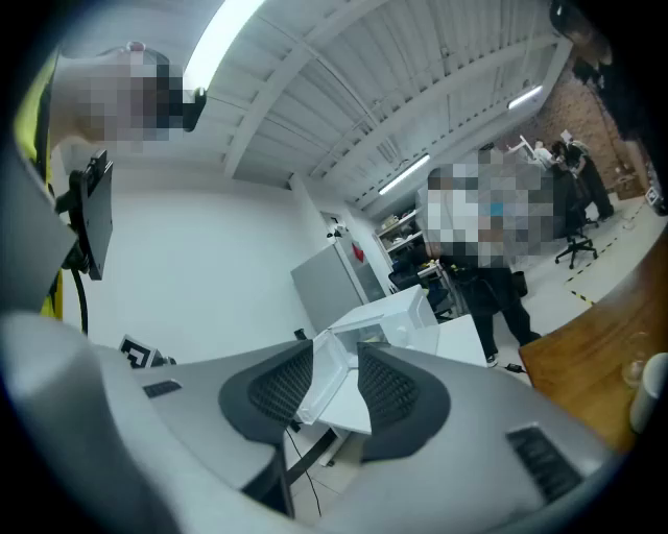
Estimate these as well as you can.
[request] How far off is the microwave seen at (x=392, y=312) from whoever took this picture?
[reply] 531 millimetres
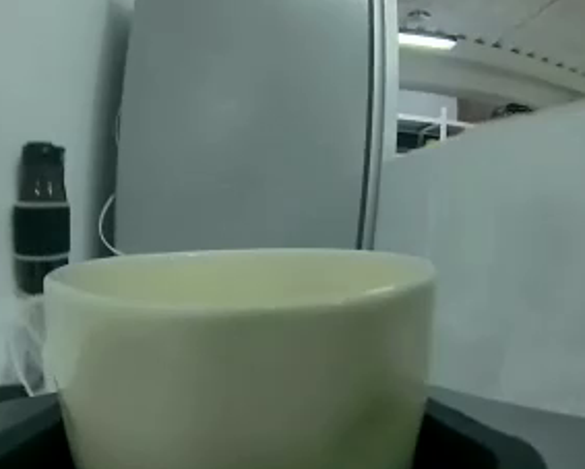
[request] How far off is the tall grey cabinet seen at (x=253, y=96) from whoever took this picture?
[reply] 554 millimetres
